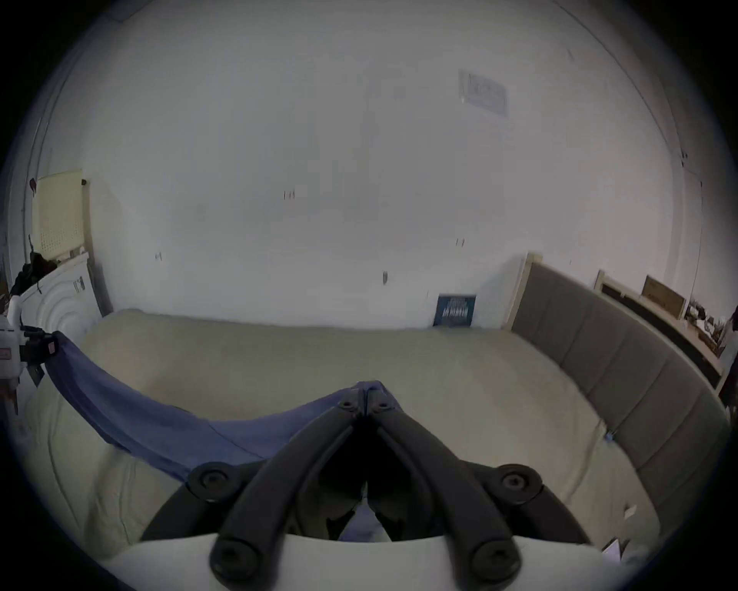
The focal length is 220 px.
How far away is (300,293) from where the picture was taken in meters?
0.76

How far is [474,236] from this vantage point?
748 millimetres

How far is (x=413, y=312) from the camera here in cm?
84.5

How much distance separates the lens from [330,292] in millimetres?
772

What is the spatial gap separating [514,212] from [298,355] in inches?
37.97

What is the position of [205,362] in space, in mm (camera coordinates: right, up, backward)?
(-489, -199, -511)

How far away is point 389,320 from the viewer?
846 millimetres

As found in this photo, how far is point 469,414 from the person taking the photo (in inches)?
16.93

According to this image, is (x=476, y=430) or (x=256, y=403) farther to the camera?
(x=256, y=403)

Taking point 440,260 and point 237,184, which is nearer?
point 237,184

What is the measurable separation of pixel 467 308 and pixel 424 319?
200 mm

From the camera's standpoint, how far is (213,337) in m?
0.64

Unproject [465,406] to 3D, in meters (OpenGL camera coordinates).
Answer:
(0.233, -0.268, -0.454)

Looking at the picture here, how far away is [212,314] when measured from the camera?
2.436 ft

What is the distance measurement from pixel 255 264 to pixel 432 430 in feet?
2.39

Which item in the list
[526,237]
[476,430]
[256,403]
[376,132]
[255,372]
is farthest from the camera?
[526,237]

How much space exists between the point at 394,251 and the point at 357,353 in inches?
14.25

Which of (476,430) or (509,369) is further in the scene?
(509,369)

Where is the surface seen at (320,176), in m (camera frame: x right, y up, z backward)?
(-0.154, 0.375, -0.613)

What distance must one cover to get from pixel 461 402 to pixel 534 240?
0.79 m

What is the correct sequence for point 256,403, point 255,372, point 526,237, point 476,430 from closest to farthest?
point 476,430, point 256,403, point 255,372, point 526,237

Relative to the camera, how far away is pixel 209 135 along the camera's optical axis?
48.2 cm

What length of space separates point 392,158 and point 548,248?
2.757ft
